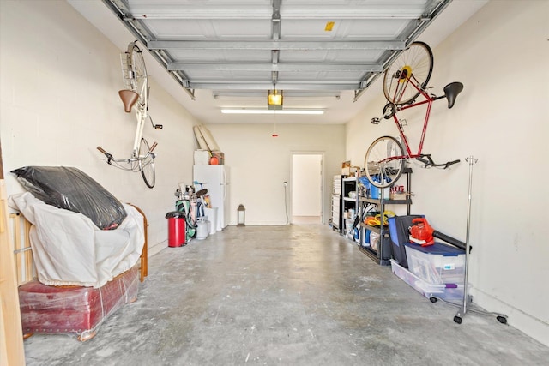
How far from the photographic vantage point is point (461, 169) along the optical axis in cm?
229

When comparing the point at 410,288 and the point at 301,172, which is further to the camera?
the point at 301,172

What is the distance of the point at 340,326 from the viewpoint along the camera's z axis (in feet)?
5.76

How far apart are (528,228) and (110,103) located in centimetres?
431

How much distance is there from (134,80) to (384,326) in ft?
11.7

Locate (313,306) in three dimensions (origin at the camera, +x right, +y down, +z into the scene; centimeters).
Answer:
(37, 118, 204)

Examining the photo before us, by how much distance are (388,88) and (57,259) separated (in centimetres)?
414

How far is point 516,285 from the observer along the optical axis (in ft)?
5.77

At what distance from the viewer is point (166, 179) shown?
4047 mm

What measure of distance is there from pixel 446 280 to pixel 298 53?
303cm

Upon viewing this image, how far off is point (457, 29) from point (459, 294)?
2818 mm

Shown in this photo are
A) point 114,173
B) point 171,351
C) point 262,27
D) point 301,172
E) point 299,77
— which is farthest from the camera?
point 301,172

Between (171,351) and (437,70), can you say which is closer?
(171,351)

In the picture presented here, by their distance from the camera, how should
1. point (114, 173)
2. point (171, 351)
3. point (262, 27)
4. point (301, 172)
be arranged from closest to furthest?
1. point (171, 351)
2. point (262, 27)
3. point (114, 173)
4. point (301, 172)

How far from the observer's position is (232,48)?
240 cm

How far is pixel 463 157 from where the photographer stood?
2260 mm

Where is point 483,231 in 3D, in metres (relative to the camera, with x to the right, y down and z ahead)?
(2.00, 0.46, 2.04)

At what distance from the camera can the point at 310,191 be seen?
26.0 feet

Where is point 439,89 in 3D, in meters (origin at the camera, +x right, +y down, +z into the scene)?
(1.99, -1.13, 2.58)

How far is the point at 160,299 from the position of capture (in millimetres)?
2150

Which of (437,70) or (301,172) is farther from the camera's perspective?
(301,172)

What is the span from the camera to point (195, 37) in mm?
2387

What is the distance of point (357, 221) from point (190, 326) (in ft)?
11.3
